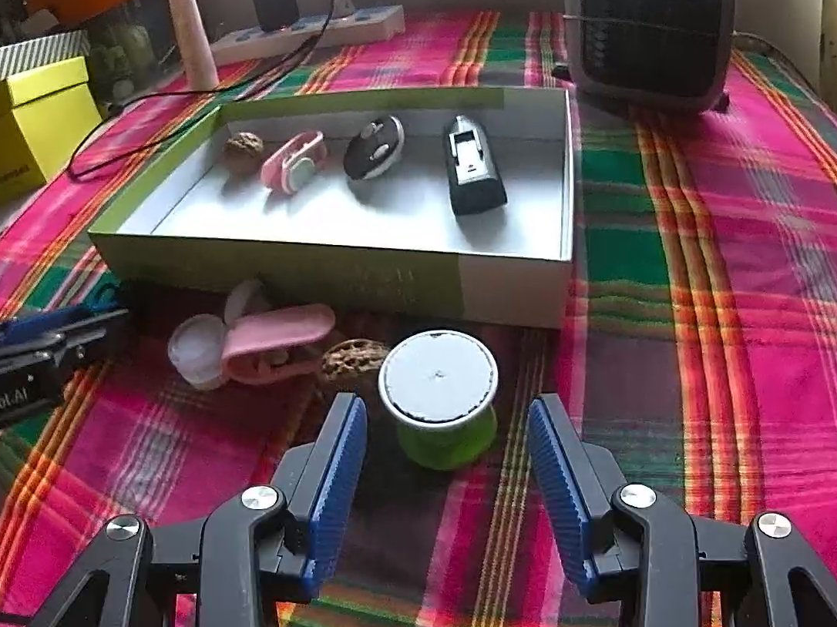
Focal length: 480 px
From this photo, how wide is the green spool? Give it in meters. 0.031 m
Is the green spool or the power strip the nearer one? The green spool
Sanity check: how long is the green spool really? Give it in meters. 0.043 m
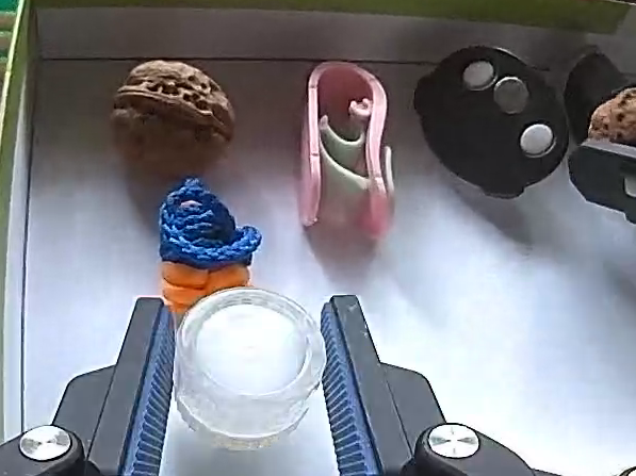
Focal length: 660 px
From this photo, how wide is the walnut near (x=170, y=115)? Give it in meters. 0.029 m
